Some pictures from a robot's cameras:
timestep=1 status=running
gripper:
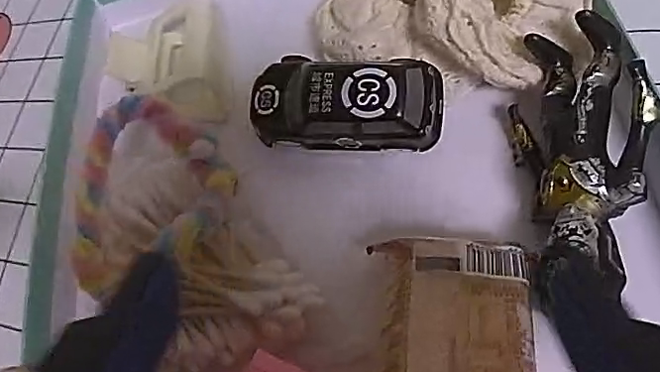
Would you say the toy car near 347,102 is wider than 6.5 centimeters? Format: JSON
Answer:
{"answer": false}
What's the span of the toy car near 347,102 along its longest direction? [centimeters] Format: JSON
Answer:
{"answer_cm": 7.3}
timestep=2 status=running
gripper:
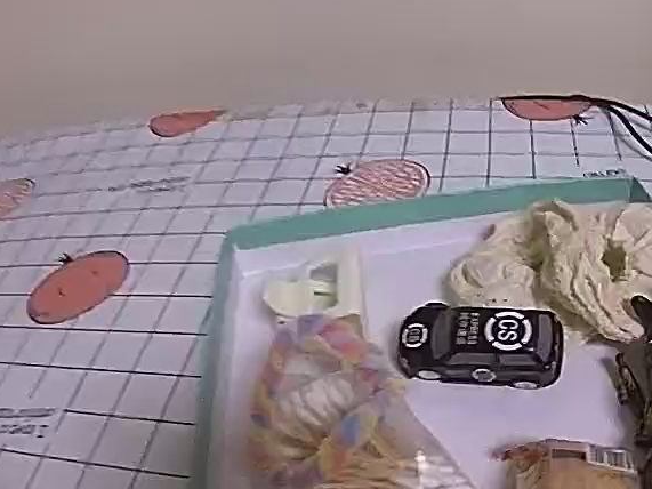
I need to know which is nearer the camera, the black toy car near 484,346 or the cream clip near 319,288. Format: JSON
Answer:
{"answer": "black toy car"}
